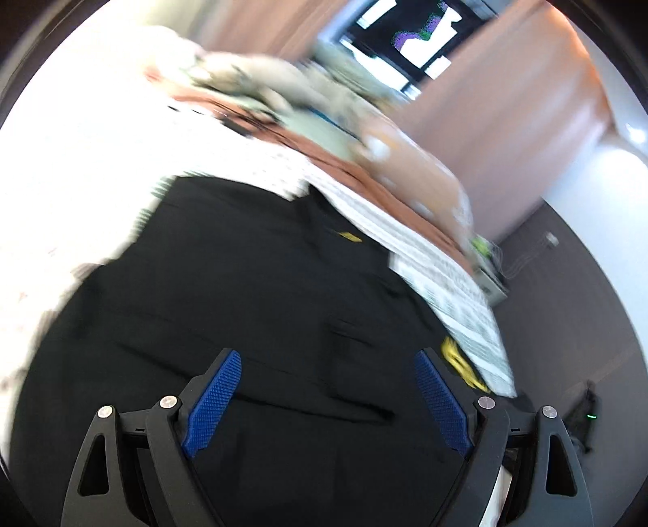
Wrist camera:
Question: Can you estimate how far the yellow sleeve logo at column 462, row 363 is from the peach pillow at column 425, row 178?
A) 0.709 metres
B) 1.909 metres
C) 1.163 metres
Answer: A) 0.709 metres

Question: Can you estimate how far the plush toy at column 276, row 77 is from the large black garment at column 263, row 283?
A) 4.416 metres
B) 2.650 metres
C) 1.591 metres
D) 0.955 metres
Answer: D) 0.955 metres

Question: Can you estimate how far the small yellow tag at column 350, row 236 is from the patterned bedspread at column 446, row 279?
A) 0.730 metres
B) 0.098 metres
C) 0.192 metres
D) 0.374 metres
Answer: D) 0.374 metres

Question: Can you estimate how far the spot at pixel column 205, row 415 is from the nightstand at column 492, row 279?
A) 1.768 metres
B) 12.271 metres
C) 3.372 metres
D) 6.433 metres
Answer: A) 1.768 metres

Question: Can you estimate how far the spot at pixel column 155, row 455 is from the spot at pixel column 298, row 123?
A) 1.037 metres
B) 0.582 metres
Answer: A) 1.037 metres

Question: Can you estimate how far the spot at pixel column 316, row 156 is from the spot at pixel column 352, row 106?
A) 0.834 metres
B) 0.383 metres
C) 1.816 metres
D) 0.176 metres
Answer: A) 0.834 metres

